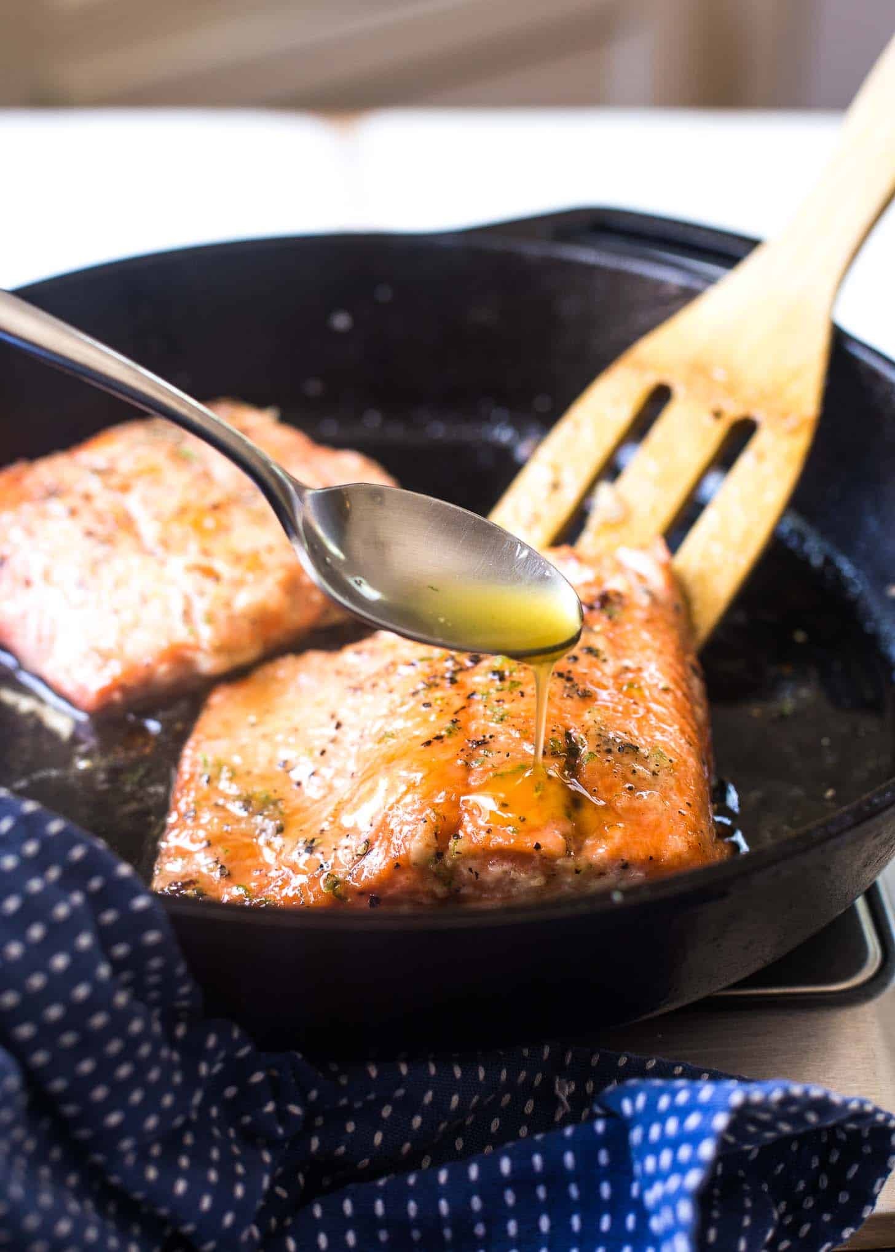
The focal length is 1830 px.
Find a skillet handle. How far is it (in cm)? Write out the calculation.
Pixel: (632, 236)
Endpoints: (466, 231), (752, 248)
Size in pixels = √((752 − 466)² + (248 − 231)²) = 287 px
True size ≈ 7.5 cm
Depth = focal length × true size / size in pixels = 1830 × 7.5 / 287 = 47.8 cm
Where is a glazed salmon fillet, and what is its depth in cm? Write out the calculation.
Pixel: (455, 764)
Endpoints: (169, 824), (706, 714)
Size in pixels = √((706 − 169)² + (824 − 714)²) = 548 px
True size ≈ 10.3 cm
Depth = focal length × true size / size in pixels = 1830 × 10.3 / 548 = 34.4 cm
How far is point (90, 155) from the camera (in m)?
0.625
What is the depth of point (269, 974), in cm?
28.9
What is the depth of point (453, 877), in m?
0.323
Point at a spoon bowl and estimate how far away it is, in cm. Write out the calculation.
Pixel: (436, 571)
Endpoints: (301, 518), (579, 629)
Size in pixels = √((579 − 301)² + (629 − 518)²) = 299 px
True size ≈ 5.6 cm
Depth = focal length × true size / size in pixels = 1830 × 5.6 / 299 = 34.3 cm
